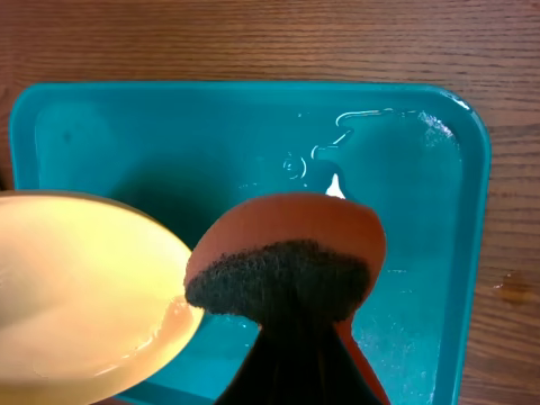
With the orange sponge at (286, 253) as zero, what's the depth of the spot at pixel (51, 106)? 27.1 centimeters
Please report the distance between the lens and the spot at pixel (107, 317). 26.1 centimeters
I need the actual distance from the spot at pixel (231, 149) to the orange sponge at (286, 253), not the on-screen one. 22.4 centimeters
Depth estimate for the spot at pixel (440, 371), please. 26.7 centimeters
Range to the spot at pixel (245, 77)? 28.4 centimeters
Let me know the depth of the spot at pixel (426, 363). 27.0 centimeters
What distance separates the spot at pixel (231, 149) from the camera? 29.7 centimeters
